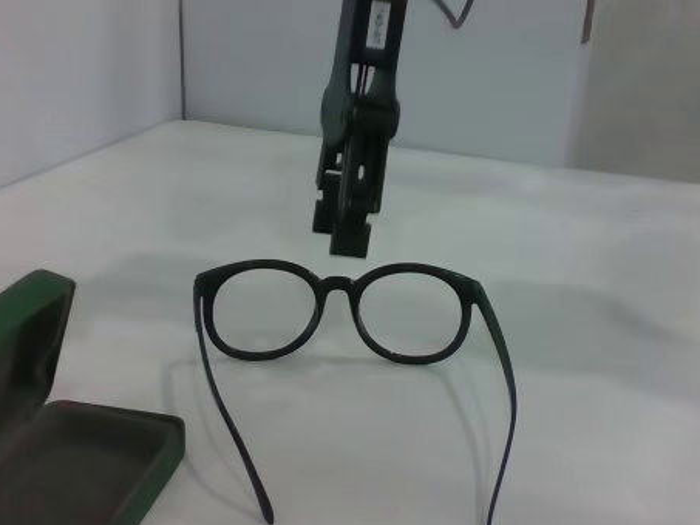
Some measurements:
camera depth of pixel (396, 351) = 50.6 centimetres.
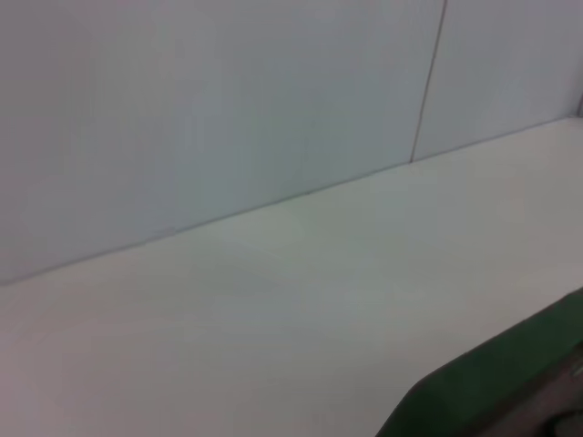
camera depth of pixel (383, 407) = 26.1 centimetres.
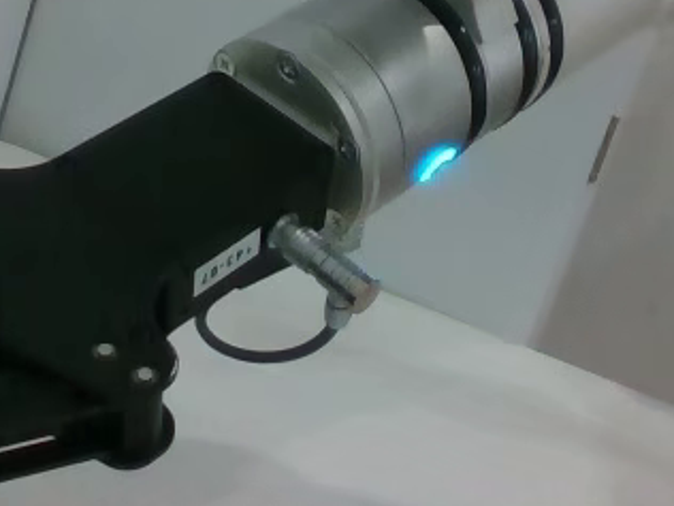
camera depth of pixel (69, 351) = 27.2 centimetres.
